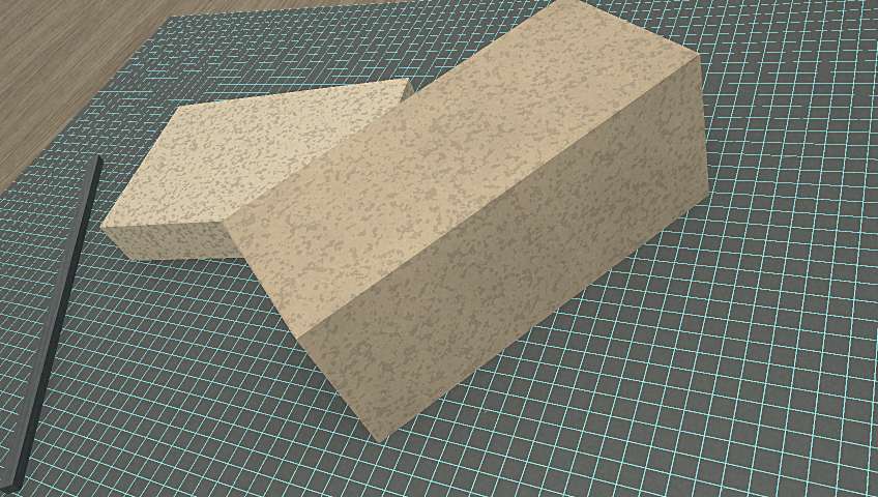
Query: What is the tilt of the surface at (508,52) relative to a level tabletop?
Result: 0 degrees
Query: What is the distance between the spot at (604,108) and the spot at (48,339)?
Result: 344 mm
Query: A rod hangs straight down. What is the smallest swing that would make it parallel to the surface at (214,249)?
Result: 0 degrees
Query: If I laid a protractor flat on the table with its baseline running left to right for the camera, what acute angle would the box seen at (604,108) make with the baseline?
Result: 33 degrees
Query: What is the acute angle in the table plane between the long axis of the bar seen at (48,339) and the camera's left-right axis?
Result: 80 degrees
